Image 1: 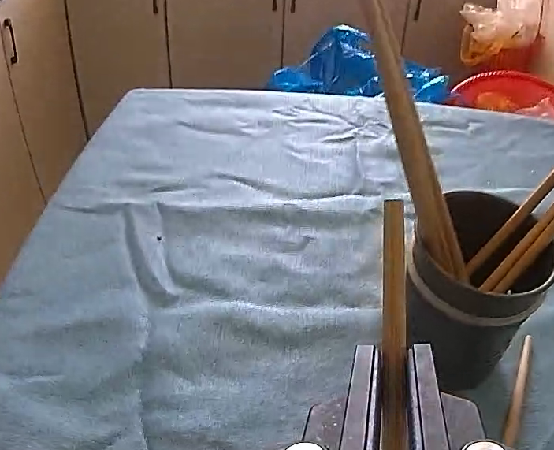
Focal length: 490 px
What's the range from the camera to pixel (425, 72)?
Around 0.775 meters
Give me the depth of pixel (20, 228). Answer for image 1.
Around 1.276 meters
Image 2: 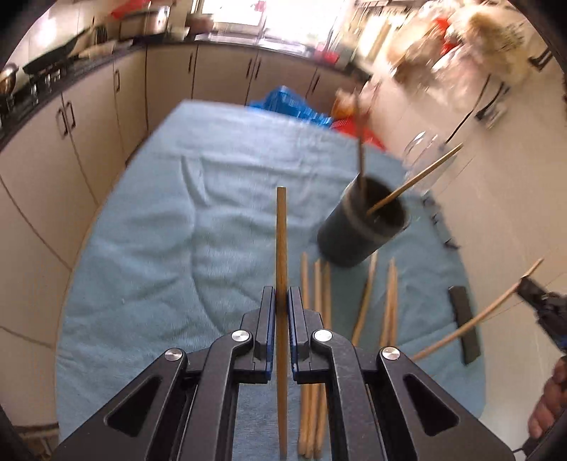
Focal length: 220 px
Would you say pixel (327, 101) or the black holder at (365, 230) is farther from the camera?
Pixel (327, 101)
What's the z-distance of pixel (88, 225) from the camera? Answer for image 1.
Around 0.392 meters
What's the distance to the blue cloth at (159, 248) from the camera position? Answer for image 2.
Around 0.219 meters
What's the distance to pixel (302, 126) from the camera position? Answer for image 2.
Around 0.474 meters
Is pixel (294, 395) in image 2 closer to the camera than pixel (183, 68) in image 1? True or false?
True
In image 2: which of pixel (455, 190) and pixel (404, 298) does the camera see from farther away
Pixel (455, 190)
